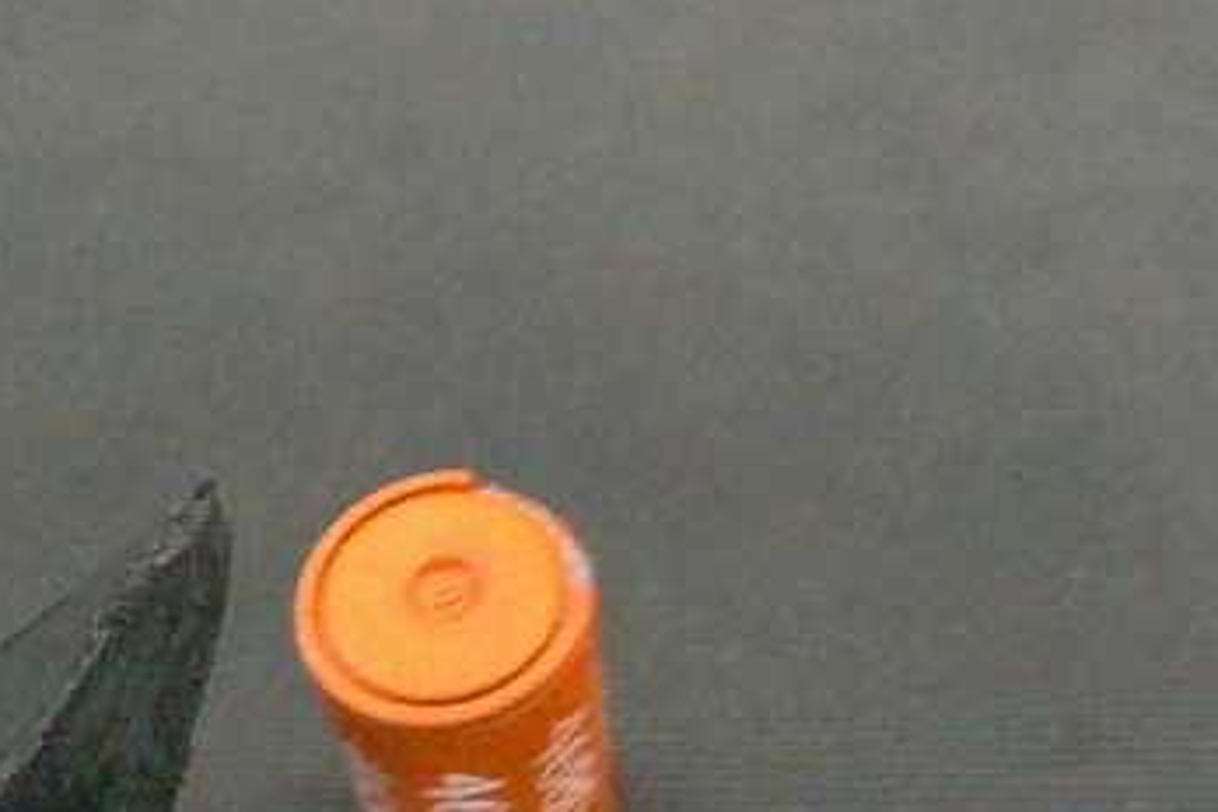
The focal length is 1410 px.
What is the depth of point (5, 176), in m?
0.429
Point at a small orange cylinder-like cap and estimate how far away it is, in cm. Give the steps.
Pixel: (442, 617)
Edge pixels: (344, 749), (596, 652)
Apparent size = √((596 − 344)² + (749 − 652)²) = 270 px
True size ≈ 4.0 cm
Distance = focal length × true size / apparent size = 1410 × 4.0 / 270 = 20.9 cm
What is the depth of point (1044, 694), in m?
0.289
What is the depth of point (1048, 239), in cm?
40.0
